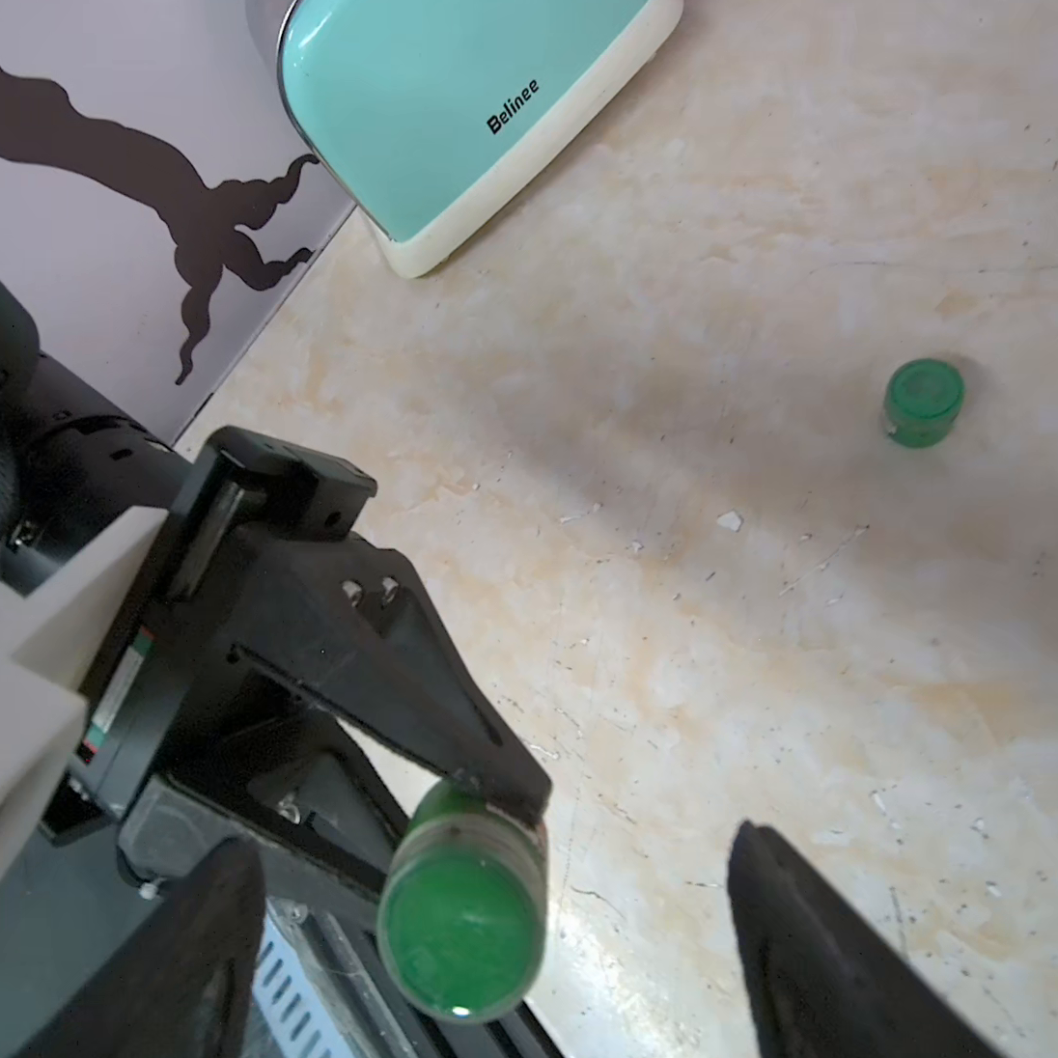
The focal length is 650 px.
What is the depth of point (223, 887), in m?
0.09
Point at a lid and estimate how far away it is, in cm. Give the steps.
Position in the image: (459, 916)
Edge pixels: (397, 980), (526, 888)
Size in pixels = √((526 − 397)² + (980 − 888)²) = 158 px
Actual size ≈ 2.9 cm
Depth = focal length × actual size ÷ size in pixels = 650 × 2.9 ÷ 158 = 11.9 cm
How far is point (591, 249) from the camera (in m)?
0.48
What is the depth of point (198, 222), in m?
0.60
